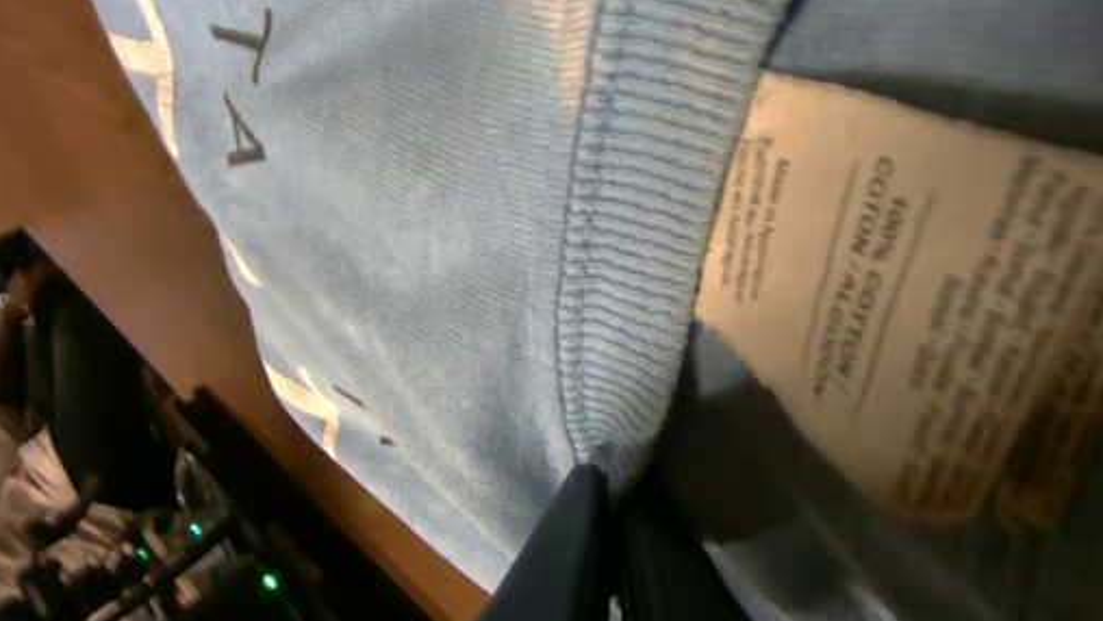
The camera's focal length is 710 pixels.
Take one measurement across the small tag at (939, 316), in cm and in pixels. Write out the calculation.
True span ~ 3.2 cm
Edge pixels: (706, 256), (1070, 350)
Span in pixels = sqrt((1070 - 706)**2 + (350 - 256)**2) = 376 px
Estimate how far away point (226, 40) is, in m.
0.114
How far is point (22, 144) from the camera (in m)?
0.491
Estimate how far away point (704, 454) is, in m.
0.082
